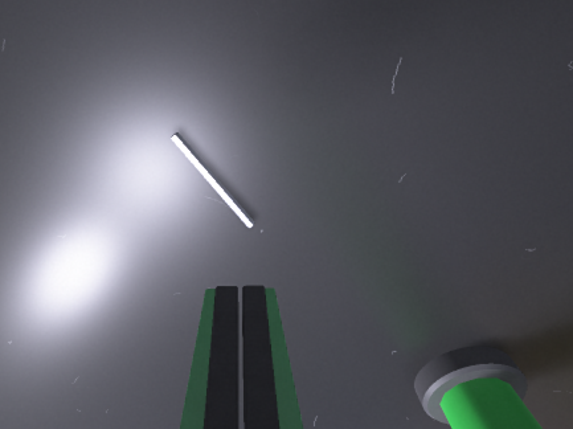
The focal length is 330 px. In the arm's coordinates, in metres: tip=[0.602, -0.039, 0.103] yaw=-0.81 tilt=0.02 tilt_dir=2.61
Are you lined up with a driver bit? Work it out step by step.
Driver bit: at (212, 179)
Where the gripper would land: (243, 157)
Gap right in the picture ≈ -0.019 m
Gap up in the picture ≈ -0.013 m
Picture right, in the arm's axes = (cos(yaw), sin(yaw)) = (cos(-0.81), sin(-0.81)) = (0.689, -0.724)
Picture up, in the arm's axes = (-sin(yaw), cos(yaw)) = (0.724, 0.689)
Move = gap right × picture right + gap up × picture up = -0.019 × (0.689, -0.724) + (-0.013) × (0.724, 0.689) = (-0.023, 0.005) m
Target = tip + move = (0.602, -0.039) + (-0.023, 0.005) = (0.579, -0.034) m
Length of the move = √((-0.023)² + 0.005²) = 0.024 m
Lined up (within 0.02 m)? 0.024 ≥ 0.02, so no
